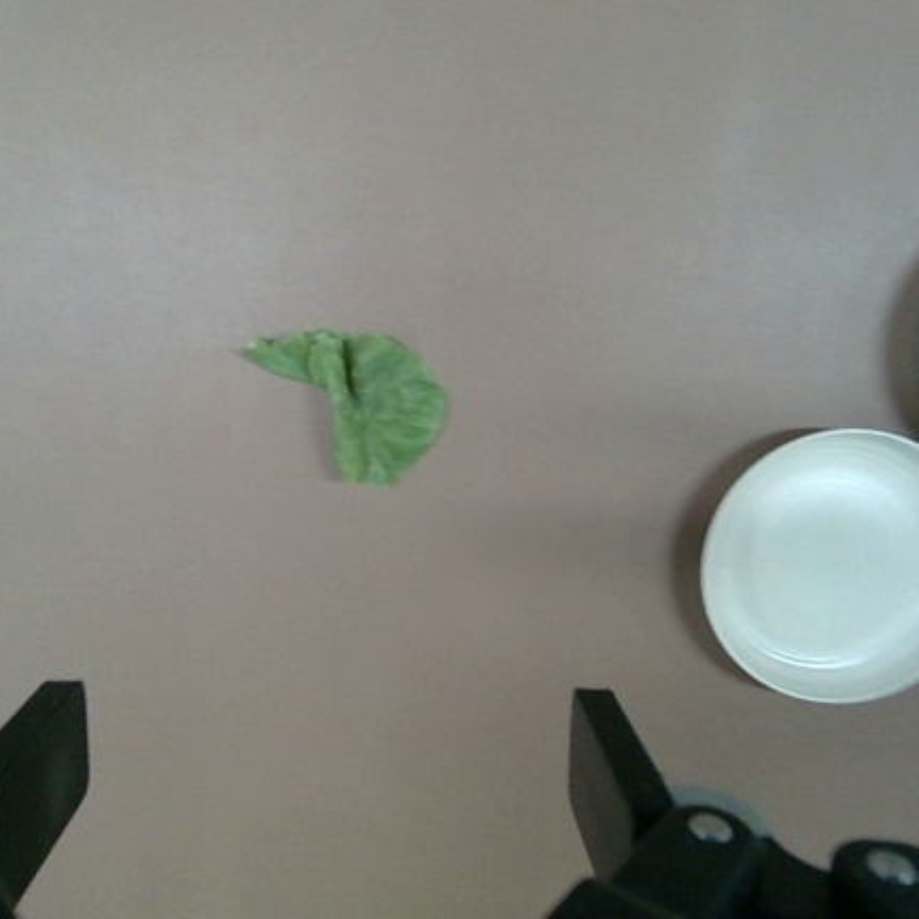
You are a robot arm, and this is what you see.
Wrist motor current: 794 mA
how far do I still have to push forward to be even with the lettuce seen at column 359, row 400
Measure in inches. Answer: 16.7
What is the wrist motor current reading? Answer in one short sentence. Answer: The wrist motor current is 794 mA.
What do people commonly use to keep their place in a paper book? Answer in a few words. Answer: A bookmark
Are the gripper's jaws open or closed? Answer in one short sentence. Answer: The gripper is open.
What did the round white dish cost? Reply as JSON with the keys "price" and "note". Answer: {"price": null, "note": "The price can't be told from the photo."}
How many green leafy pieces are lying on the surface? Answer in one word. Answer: One
